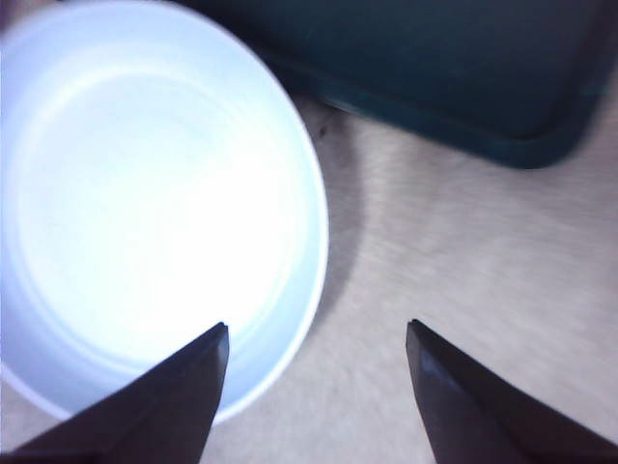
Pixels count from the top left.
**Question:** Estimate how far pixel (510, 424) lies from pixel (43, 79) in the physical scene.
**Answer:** 259 mm.

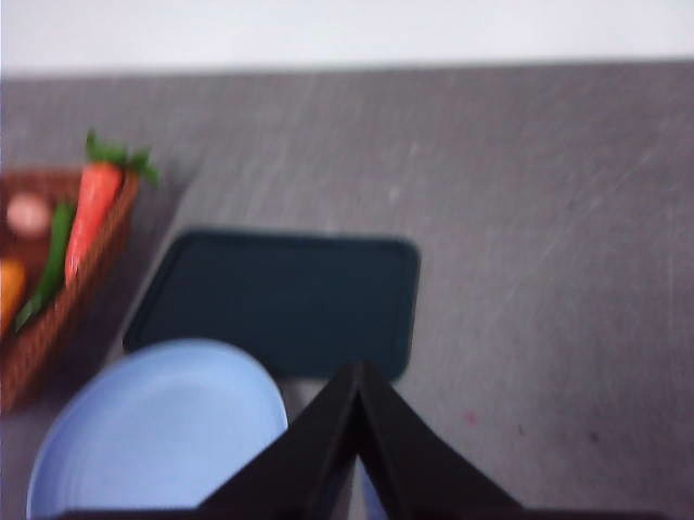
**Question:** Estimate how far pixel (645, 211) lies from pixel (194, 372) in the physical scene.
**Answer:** 468 mm.

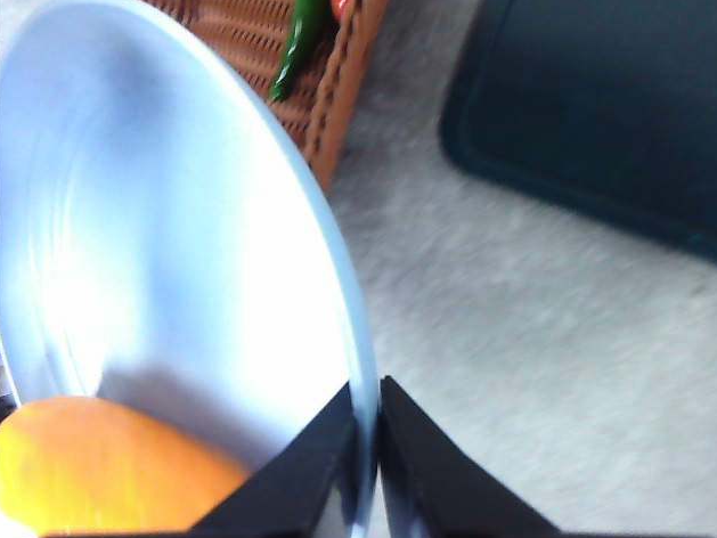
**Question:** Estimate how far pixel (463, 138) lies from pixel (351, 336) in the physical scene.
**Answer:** 192 mm.

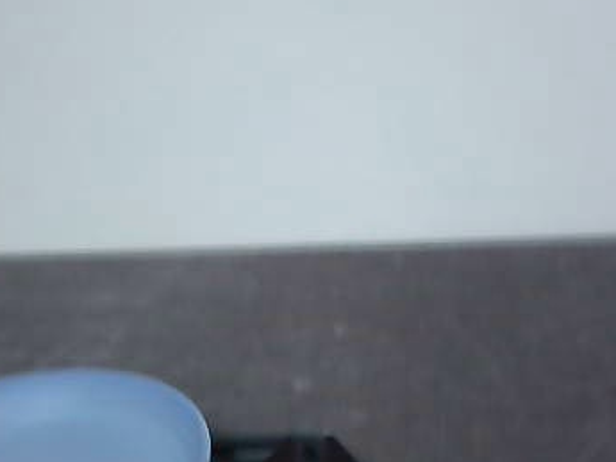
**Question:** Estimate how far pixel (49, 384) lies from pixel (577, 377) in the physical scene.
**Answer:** 318 mm.

